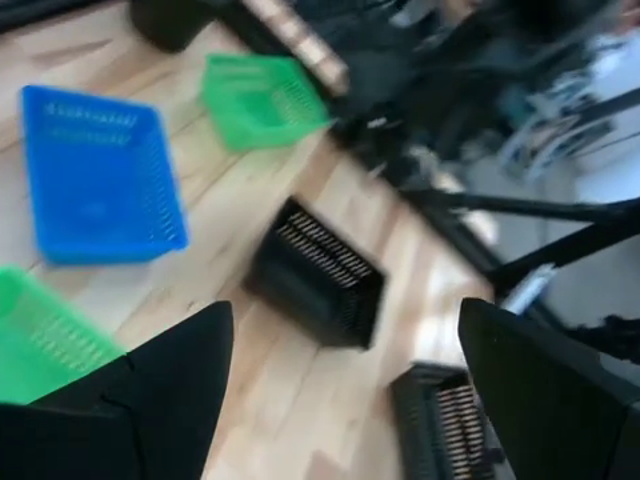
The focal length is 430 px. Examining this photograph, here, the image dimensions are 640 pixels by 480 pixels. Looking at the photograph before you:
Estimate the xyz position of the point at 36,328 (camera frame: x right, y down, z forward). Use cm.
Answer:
(-20.7, 6.5, 30.5)

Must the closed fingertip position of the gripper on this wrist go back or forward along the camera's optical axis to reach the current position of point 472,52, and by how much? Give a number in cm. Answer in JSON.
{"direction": "forward", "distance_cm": 25.8}

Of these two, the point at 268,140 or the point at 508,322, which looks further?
the point at 268,140

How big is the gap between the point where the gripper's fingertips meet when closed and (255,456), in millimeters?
331

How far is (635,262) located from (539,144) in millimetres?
2365

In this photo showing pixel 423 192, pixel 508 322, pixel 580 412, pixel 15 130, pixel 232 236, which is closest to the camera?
pixel 580 412

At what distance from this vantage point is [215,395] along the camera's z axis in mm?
91

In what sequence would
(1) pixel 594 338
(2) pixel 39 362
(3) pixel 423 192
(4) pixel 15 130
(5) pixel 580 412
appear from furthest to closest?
(1) pixel 594 338, (3) pixel 423 192, (4) pixel 15 130, (2) pixel 39 362, (5) pixel 580 412

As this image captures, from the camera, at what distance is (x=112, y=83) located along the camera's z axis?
47.7cm

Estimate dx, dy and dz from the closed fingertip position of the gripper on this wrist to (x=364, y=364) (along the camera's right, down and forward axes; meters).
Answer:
(0.047, 0.130, 0.412)

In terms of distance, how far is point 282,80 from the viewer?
633 millimetres

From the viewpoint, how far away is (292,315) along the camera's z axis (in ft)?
1.520

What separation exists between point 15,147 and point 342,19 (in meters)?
2.567

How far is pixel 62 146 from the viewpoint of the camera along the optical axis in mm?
401

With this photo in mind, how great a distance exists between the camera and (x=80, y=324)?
289 mm

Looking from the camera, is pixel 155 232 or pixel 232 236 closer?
pixel 155 232

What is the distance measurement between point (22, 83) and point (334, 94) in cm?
47.1

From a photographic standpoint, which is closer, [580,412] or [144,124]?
[580,412]

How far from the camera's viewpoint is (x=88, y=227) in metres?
0.383

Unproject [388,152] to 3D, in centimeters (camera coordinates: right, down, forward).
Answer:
(11.3, -14.5, 72.4)

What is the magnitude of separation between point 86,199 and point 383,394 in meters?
0.389

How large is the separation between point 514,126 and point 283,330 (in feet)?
7.434

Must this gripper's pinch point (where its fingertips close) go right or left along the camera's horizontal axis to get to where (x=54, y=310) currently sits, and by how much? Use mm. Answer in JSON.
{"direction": "left", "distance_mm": 189}

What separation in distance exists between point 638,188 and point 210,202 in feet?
15.585

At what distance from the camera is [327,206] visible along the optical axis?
61.9 cm

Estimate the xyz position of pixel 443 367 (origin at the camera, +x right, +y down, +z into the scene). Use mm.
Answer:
(149, 154, 526)

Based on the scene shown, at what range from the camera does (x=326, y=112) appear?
713mm
